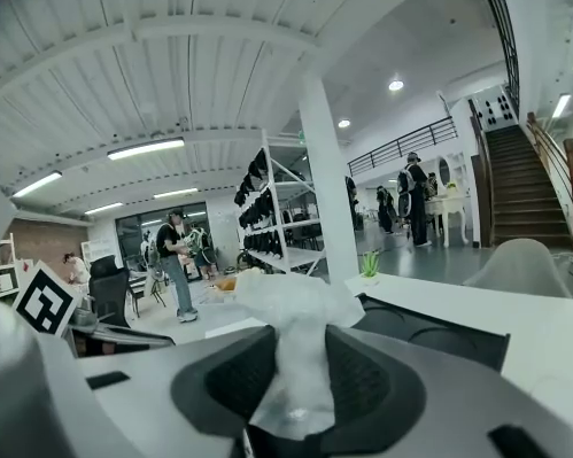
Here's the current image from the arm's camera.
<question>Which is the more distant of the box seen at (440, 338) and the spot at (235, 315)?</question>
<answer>The more distant is the spot at (235, 315).</answer>
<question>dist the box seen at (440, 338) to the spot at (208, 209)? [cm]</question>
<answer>602.3 centimetres</answer>
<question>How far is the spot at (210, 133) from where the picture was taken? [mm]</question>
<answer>Somewhere near 2824 millimetres.</answer>
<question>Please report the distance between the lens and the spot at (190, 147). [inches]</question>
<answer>About 127.8 inches from the camera.</answer>
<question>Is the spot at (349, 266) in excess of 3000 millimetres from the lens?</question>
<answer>No</answer>
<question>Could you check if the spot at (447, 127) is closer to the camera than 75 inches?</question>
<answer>No</answer>
